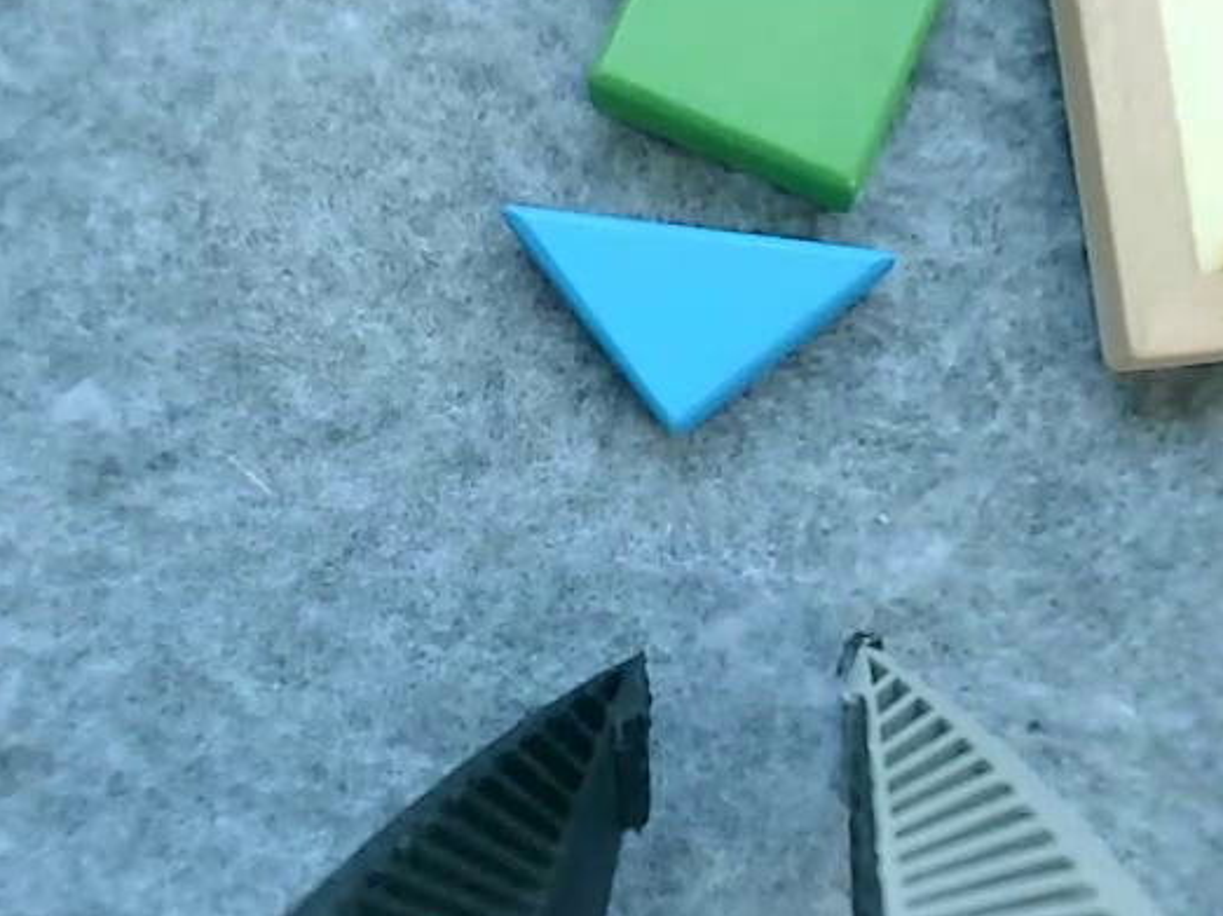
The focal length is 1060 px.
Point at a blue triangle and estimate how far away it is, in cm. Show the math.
Position in the image: (701, 296)
Edges: (674, 432), (700, 227)
Size in pixels = sqrt((700 - 674)**2 + (432 - 227)**2) = 207 px
True size ~ 2.4 cm
Distance = focal length * true size / size in pixels = 1060 * 2.4 / 207 = 12.3 cm
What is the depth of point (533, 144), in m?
0.131
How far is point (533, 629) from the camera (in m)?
0.127
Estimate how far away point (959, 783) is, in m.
0.098
